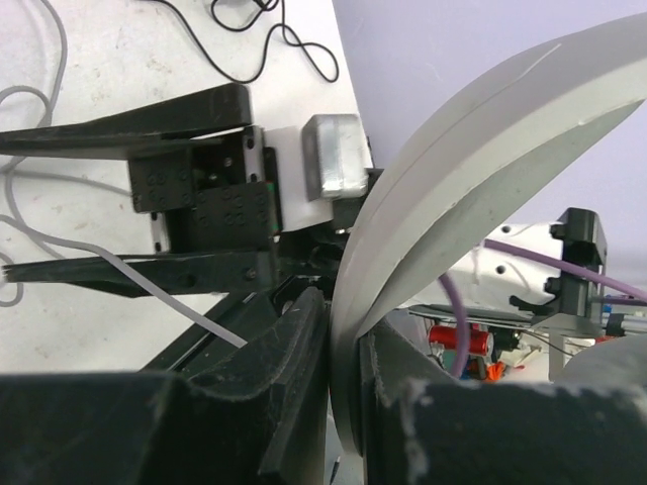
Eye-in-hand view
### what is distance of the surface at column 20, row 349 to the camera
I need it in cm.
Roughly 37.9 cm from the viewpoint.

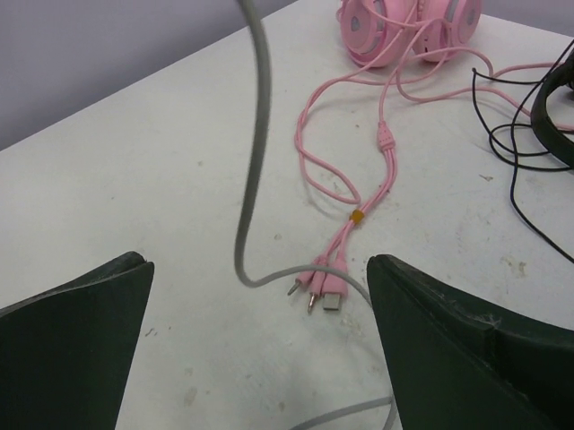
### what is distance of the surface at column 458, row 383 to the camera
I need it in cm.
Roughly 8.4 cm from the viewpoint.

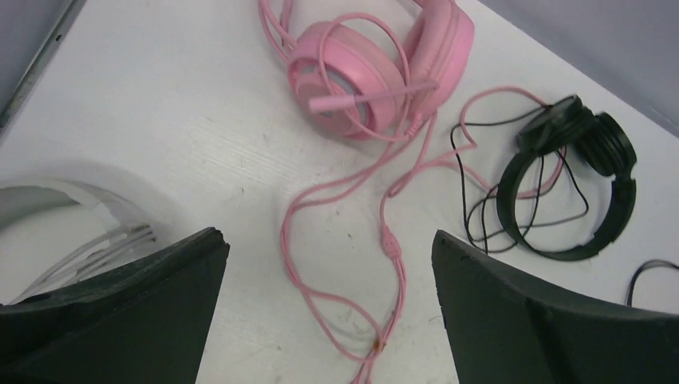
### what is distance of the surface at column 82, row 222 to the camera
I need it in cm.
Roughly 30.5 cm from the viewpoint.

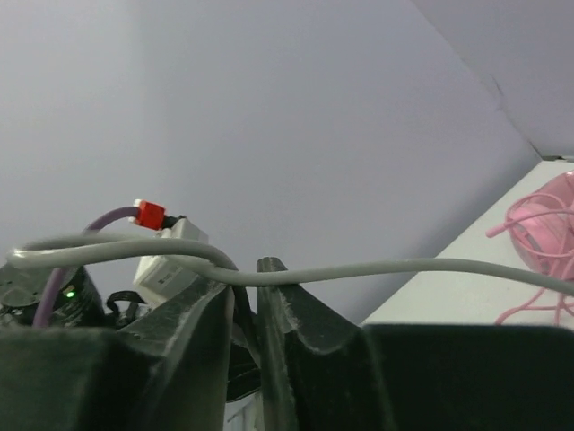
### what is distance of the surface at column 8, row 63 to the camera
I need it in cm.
Roughly 64.1 cm from the viewpoint.

